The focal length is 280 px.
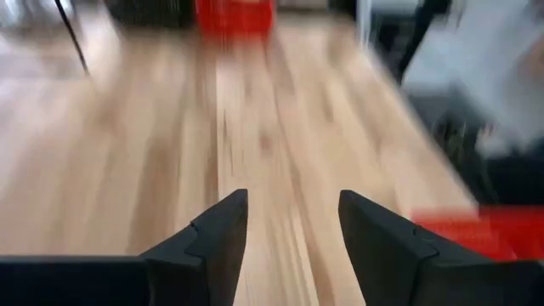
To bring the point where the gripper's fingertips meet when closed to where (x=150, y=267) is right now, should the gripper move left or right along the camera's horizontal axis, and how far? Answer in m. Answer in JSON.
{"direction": "left", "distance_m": 0.026}

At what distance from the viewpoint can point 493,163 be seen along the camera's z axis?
0.388 metres

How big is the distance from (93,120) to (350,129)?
363 mm

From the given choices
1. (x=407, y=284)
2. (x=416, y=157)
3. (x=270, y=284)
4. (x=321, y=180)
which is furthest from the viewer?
(x=416, y=157)

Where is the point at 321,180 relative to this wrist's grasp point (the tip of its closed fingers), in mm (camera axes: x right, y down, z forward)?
(50, 13, 238)

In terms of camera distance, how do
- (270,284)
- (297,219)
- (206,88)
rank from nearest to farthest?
(270,284) < (297,219) < (206,88)

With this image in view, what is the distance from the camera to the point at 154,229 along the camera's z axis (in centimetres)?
28.1

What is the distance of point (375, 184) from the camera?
1.158 ft

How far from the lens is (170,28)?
1.815 ft

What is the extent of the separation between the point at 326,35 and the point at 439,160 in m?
0.375

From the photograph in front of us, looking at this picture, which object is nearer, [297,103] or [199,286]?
[199,286]

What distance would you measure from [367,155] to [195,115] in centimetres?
25.1

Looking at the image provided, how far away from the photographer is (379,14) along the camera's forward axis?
684 millimetres

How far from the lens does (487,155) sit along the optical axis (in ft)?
1.301

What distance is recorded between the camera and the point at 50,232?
0.267m

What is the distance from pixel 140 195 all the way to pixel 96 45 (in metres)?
0.344

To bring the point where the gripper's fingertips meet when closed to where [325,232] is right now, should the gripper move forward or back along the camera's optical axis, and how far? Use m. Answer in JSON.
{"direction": "forward", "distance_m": 0.192}

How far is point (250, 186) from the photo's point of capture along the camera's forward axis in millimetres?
329

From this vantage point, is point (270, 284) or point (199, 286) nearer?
point (199, 286)

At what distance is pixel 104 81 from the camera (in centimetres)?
42.3

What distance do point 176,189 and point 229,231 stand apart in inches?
10.26

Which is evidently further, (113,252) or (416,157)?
(416,157)

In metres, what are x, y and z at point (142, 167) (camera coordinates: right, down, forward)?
(-0.158, 0.014, 0.329)

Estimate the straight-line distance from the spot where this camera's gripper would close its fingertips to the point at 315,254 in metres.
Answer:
0.196

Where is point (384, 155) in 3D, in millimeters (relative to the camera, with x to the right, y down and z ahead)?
(157, 1, 389)

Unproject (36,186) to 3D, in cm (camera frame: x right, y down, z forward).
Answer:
(-25.8, 3.4, 29.6)

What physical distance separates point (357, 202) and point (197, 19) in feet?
1.884
